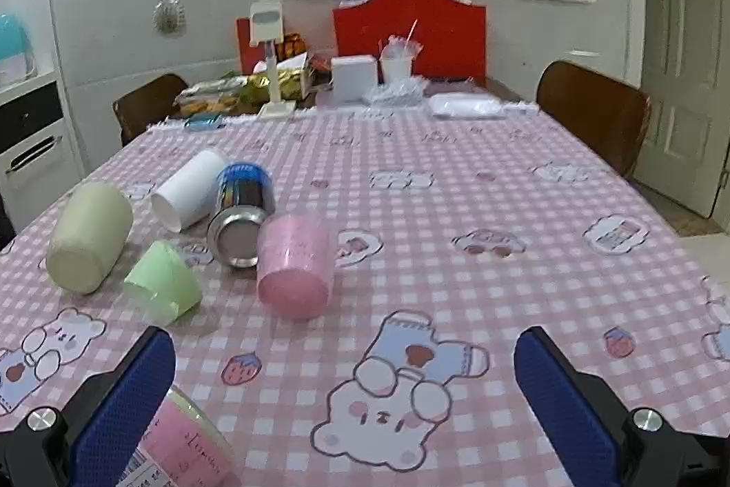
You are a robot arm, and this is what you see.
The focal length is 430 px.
Q1. If the white paper cup seen at (181, 199) and the pink cup seen at (296, 249) swapped places, which way would the white paper cup seen at (181, 199) have to move across the image, right or left?
A1. right

Q2. If this photo were printed on thin paper and viewed through the back against a light, would the pink cup seen at (296, 249) appear to the left or right of the white paper cup seen at (181, 199)?
A2. left

